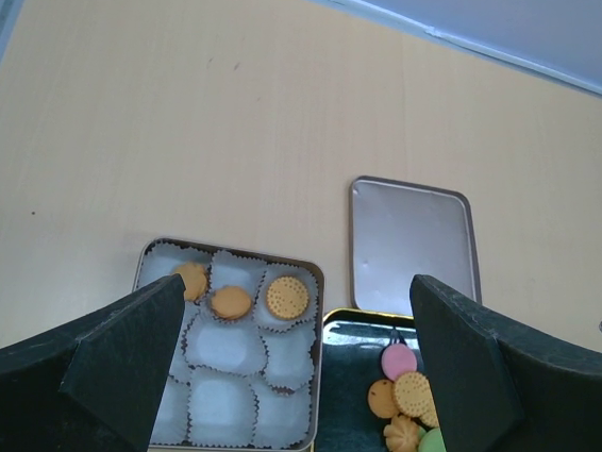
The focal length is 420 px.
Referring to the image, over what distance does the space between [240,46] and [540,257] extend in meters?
0.522

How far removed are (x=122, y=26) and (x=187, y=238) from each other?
28.3 cm

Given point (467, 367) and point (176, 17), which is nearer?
point (467, 367)

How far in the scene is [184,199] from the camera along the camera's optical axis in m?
0.469

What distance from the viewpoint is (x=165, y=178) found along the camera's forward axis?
1.544 feet

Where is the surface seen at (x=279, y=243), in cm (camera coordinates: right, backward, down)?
(-2.5, -48.5, 2.0)

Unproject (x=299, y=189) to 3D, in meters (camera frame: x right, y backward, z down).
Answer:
(-0.002, -0.517, -0.044)

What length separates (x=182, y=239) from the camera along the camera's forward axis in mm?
417

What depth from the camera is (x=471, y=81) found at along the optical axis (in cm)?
68.4

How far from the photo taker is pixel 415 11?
0.681m

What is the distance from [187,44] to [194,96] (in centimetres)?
7.8

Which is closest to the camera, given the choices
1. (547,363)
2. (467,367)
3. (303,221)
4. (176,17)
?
(547,363)

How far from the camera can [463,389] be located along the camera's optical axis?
0.099 m

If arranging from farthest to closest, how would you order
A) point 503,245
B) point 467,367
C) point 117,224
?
point 503,245 > point 117,224 > point 467,367

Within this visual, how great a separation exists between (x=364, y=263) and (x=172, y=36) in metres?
0.374

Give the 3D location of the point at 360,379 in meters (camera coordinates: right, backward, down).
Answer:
(0.066, -0.457, 0.171)

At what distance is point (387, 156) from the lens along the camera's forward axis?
57.6 centimetres

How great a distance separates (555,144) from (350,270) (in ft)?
1.530

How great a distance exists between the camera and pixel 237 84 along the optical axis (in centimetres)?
54.1

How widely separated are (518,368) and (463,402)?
33 millimetres

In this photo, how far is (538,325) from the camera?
1.831 ft

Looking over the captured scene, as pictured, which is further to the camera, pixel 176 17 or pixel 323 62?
pixel 323 62

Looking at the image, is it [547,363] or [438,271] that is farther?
[438,271]
